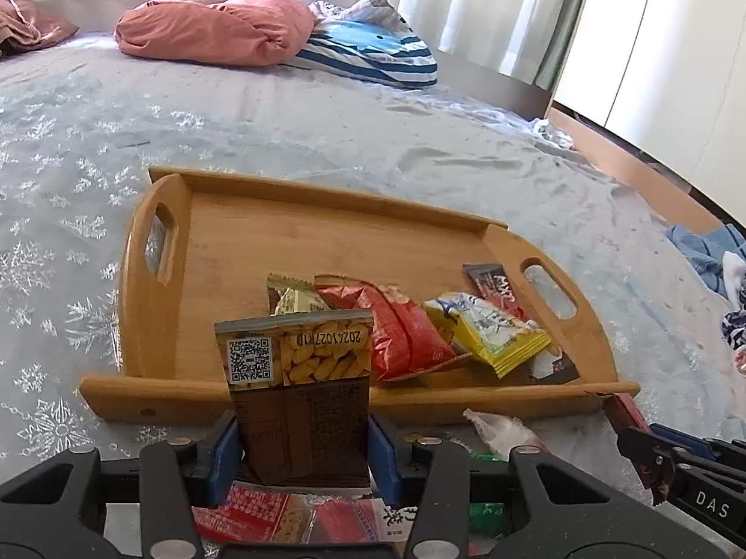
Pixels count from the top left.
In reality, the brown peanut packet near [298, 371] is 1.7 inches wide.
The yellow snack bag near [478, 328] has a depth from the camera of 10.8 inches.
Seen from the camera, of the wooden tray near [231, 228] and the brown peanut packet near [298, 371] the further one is the wooden tray.
